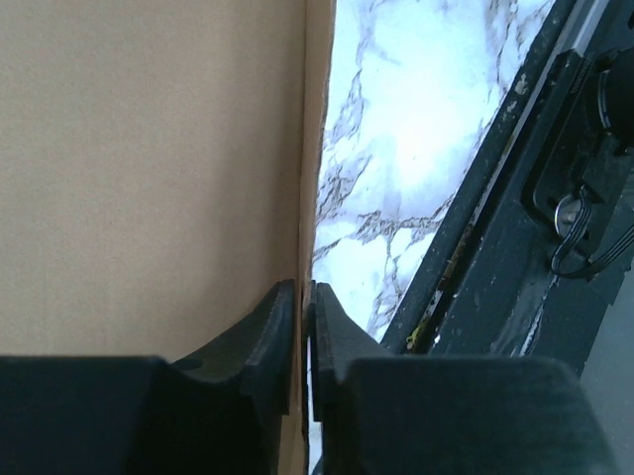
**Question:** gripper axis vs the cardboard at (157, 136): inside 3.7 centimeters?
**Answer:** no

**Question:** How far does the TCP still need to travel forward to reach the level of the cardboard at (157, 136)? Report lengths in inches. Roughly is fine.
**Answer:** 2

